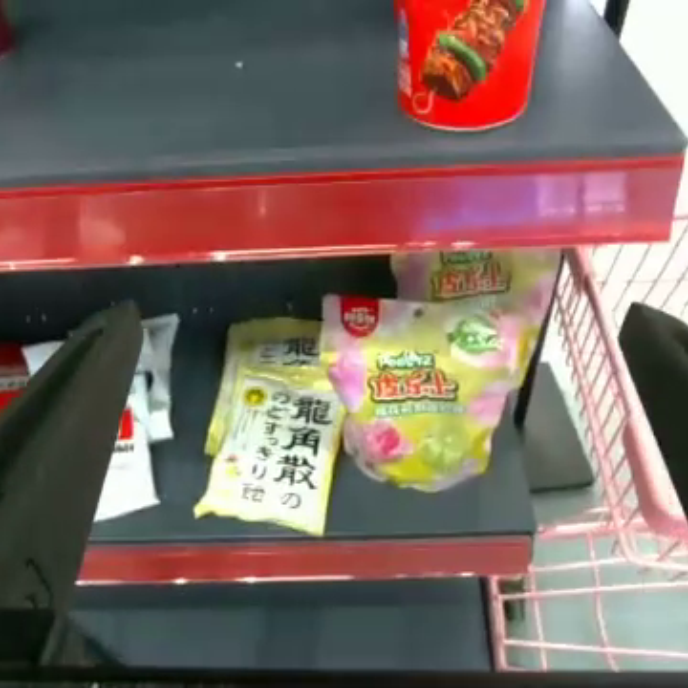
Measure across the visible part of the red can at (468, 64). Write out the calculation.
True size ≈ 6.2 cm
Opposite edges: (400, 64), (534, 64)
Apparent size = 534 − 400 = 134 px
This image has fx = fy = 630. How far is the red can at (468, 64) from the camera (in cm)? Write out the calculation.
Distance from the camera = focal length × true size ÷ apparent size = 630 × 6.2 ÷ 134 = 29.1 cm
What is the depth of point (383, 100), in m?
0.33
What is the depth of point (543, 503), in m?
1.13
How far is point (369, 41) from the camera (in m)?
0.40
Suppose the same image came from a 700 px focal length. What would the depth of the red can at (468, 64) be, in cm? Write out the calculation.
Distance from the camera = focal length × true size ÷ apparent size = 700 × 6.2 ÷ 134 = 32.4 cm
